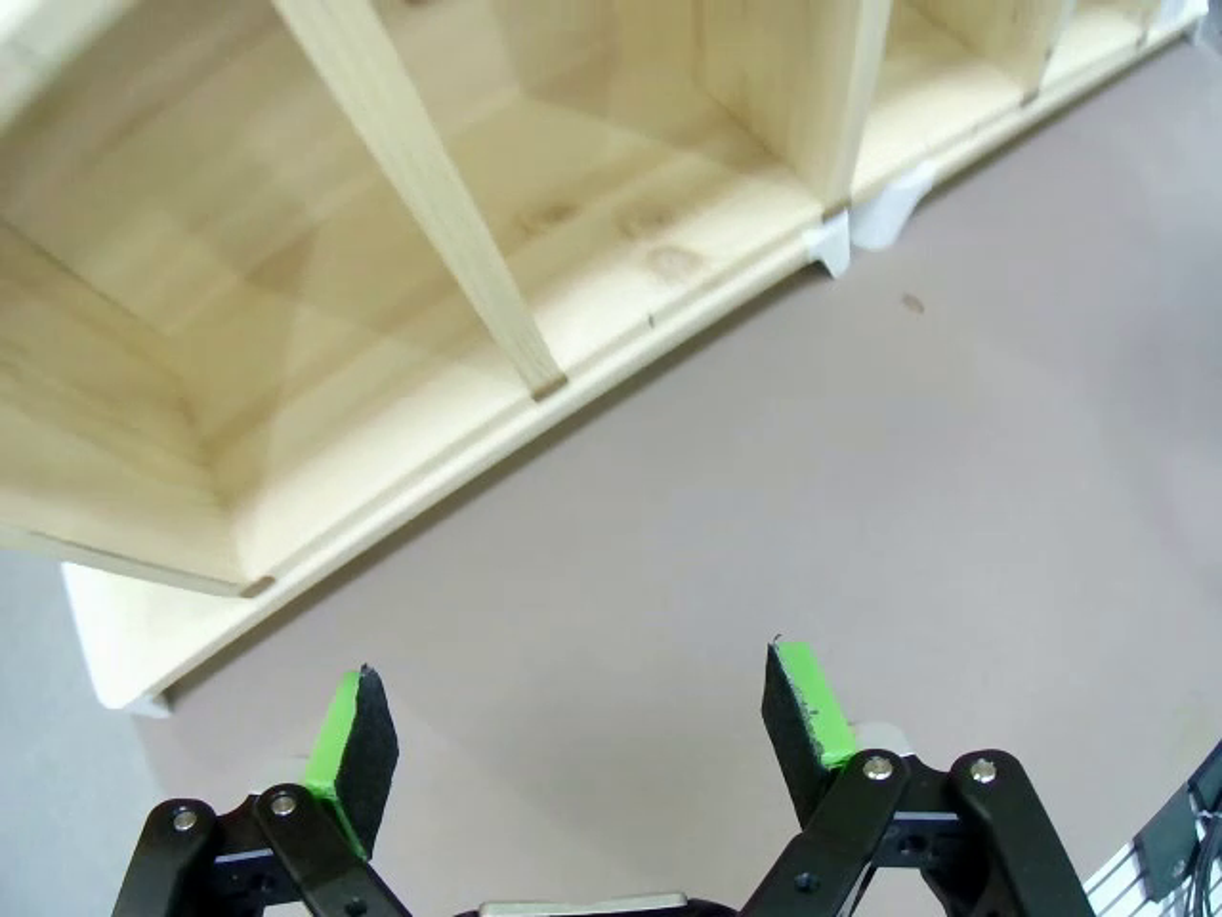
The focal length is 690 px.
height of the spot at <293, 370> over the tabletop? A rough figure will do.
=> 7 cm
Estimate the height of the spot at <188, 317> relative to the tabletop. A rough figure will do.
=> 8 cm
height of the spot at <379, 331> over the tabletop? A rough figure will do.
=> 7 cm
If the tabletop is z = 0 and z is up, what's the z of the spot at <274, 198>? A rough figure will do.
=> 11 cm
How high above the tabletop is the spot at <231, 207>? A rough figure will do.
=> 13 cm
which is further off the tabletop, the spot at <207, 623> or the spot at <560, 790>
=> the spot at <207, 623>
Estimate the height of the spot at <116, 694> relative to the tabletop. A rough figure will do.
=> 5 cm
